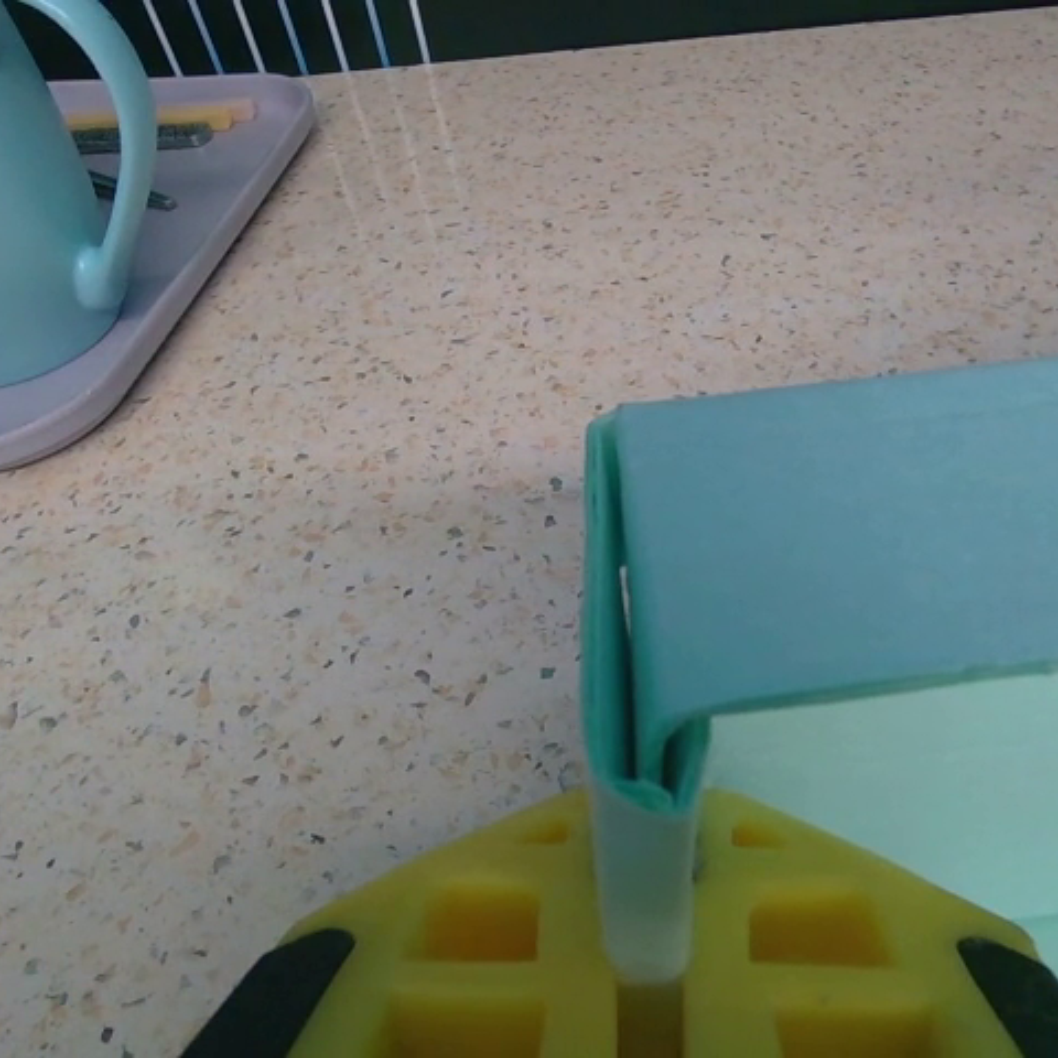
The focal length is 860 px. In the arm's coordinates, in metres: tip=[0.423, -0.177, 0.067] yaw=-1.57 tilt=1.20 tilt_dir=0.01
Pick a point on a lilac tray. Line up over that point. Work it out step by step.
Lilac tray: at (7, 428)
Spot straight below the gripper: (652, 843)
Gap right in the image ≈ -0.177 m
Gap up in the image ≈ 0.133 m
Image right, in the arm's axes = (cos(yaw), sin(yaw)) = (cos(-1.57), sin(-1.57)) = (0.001, -1.000)
Image up, in the arm's axes = (-sin(yaw), cos(yaw)) = (1.000, 0.001)
Move = gap right × image right + gap up × image up = -0.177 × (0.001, -1.000) + 0.133 × (1.000, 0.001) = (0.133, 0.177) m
Goal = tip + move = (0.423, -0.177) + (0.133, 0.177) = (0.556, 0.000) m
Distance to move = √(0.133² + 0.177²) = 0.221 m
Lined up to begin with (within 0.02 m)? 0.221 ≥ 0.02, so no
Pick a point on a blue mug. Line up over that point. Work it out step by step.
Blue mug: at (31, 274)
Spot straight below the gripper: (652, 843)
Gap right in the image ≈ -0.166 m
Gap up in the image ≈ 0.160 m
Image right, in the arm's axes = (cos(yaw), sin(yaw)) = (cos(-1.57), sin(-1.57)) = (0.001, -1.000)
Image up, in the arm's axes = (-sin(yaw), cos(yaw)) = (1.000, 0.001)
Move = gap right × image right + gap up × image up = -0.166 × (0.001, -1.000) + 0.160 × (1.000, 0.001) = (0.160, 0.166) m
Goal = tip + move = (0.423, -0.177) + (0.160, 0.166) = (0.583, -0.011) m
Distance to move = √(0.160² + 0.166²) = 0.231 m
Lined up to begin with (within 0.02 m)? 0.231 ≥ 0.02, so no
